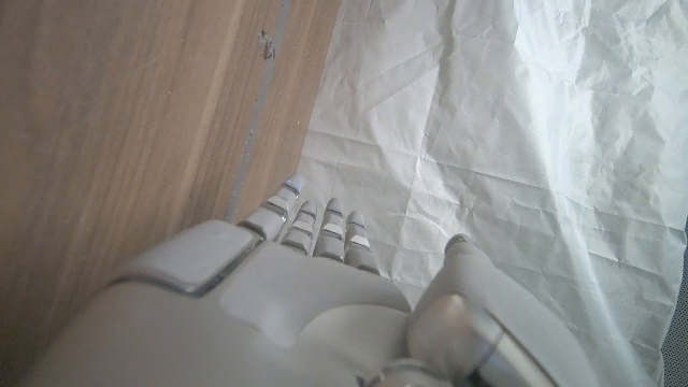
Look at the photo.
Which is the far one, the spot at column 194, row 79 or the spot at column 587, row 288? Answer: spot at column 587, row 288
Tell me the distance from the viewpoint to the spot at column 471, row 73. In cm, please. Answer: 48.8
please estimate depth for the spot at column 527, row 69
In cm, please. Answer: 47.6
Compute the depth of the spot at column 479, row 135 in camera coordinates. In cm, please. Answer: 49.1
What's the camera's distance to the spot at column 603, row 360, in cm? Answer: 50.9
